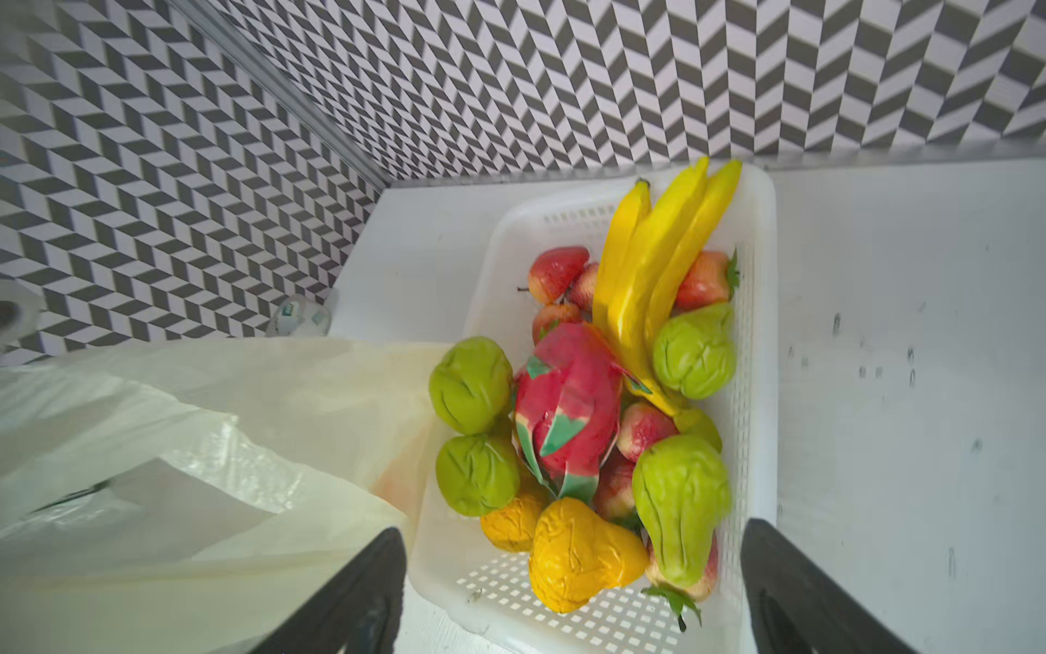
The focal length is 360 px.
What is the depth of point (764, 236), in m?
0.270
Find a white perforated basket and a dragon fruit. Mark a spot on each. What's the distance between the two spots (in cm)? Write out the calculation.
White perforated basket: at (474, 580), depth ≈ 29.1 cm
Dragon fruit: at (568, 396), depth ≈ 26.6 cm
Offset across the image ≈ 16.0 cm
Depth offset = 29.1 - 26.6 = 2.5 cm
Straight-line distance = √(offset across the image² + depth offset²) = √(16.0² + 2.5²) = 16.2 cm
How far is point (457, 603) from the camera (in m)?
0.266
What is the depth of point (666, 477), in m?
0.242
